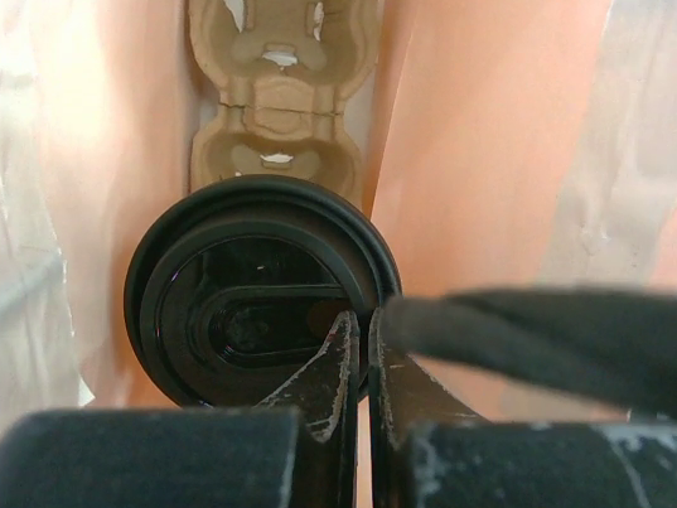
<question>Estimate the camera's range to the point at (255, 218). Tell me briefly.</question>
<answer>The point at (255, 218) sits about 5.5 inches away.</answer>
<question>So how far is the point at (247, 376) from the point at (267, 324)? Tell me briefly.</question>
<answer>I get 0.7 inches.</answer>
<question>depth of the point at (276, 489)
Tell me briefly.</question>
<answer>Roughly 1.3 inches from the viewpoint.</answer>
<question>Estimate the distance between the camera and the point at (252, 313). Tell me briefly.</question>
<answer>Around 6.1 inches.</answer>
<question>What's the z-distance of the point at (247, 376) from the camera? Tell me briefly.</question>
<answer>Roughly 6.1 inches from the viewpoint.</answer>
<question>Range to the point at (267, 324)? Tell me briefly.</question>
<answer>About 6.1 inches from the camera.</answer>
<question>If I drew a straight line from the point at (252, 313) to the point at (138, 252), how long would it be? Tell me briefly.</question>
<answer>1.5 inches or so.</answer>
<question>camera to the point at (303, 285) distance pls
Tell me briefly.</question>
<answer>Close to 5.9 inches.</answer>
